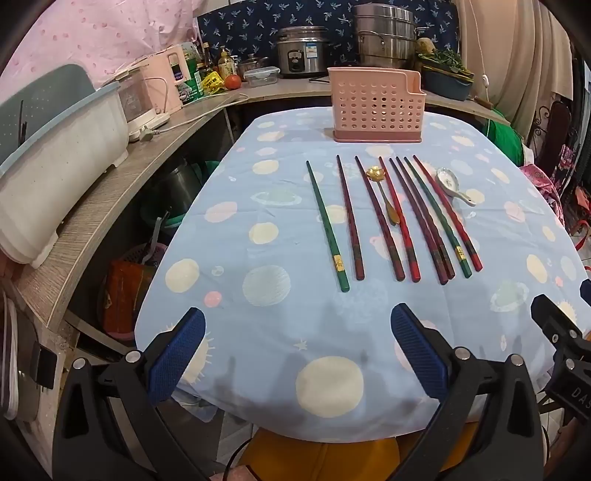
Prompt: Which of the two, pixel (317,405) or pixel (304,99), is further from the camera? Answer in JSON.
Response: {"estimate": "pixel (304,99)"}

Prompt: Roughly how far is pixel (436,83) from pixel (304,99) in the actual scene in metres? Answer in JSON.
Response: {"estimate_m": 0.535}

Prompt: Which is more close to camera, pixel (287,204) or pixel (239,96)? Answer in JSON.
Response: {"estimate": "pixel (287,204)"}

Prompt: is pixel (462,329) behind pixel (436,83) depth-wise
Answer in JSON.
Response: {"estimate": false}

